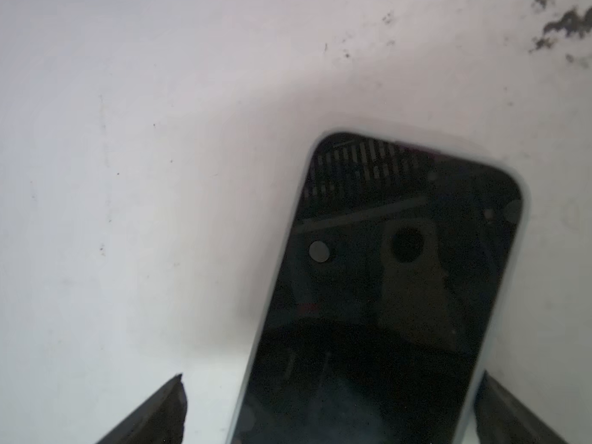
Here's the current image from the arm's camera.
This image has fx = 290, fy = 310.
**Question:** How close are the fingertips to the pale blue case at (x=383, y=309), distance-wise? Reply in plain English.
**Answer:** Straight-line range from the fingertips to the pale blue case at (x=383, y=309): 3.1 cm.

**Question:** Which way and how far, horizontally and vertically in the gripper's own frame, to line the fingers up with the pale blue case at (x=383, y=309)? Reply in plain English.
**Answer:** Aligning the claw with the pale blue case at (x=383, y=309) in the tool frame takes 1.7 cm right and 2.5 cm up.

